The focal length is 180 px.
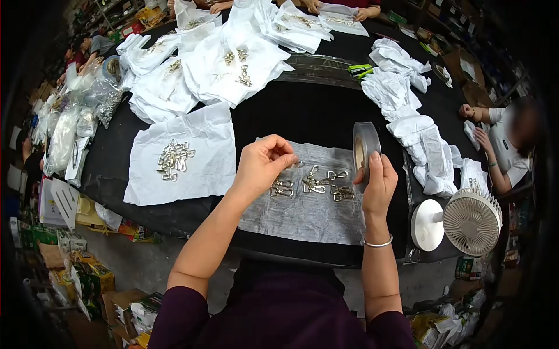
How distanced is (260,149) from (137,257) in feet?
4.45

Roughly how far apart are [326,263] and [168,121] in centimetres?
54.3

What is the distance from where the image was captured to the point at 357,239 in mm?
336

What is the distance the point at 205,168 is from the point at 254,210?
0.482 feet

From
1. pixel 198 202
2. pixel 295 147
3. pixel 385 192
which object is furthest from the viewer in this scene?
pixel 295 147

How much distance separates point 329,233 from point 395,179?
17.5 cm

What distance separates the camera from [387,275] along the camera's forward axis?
252mm

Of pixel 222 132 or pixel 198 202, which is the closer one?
pixel 198 202

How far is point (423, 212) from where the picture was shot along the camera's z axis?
0.33m

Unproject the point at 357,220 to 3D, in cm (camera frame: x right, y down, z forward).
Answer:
(18.4, 10.3, 35.5)

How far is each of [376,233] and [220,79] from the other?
0.54 m

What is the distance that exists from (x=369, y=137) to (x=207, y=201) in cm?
34.9

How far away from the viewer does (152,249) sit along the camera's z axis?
1.00 meters

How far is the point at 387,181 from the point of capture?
247mm

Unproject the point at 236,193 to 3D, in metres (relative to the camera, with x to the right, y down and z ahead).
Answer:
(-0.062, 0.033, 0.282)

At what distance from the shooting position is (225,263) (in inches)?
39.38

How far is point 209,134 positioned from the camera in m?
0.42

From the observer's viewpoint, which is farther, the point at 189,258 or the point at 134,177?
the point at 134,177

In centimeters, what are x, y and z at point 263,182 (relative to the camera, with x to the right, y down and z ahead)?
(-1.8, 1.4, 28.5)

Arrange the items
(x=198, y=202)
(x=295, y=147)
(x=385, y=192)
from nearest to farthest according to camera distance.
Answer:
(x=385, y=192) < (x=198, y=202) < (x=295, y=147)

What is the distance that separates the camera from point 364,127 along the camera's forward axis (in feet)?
0.92

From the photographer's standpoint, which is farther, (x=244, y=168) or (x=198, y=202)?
(x=198, y=202)

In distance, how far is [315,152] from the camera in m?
0.40
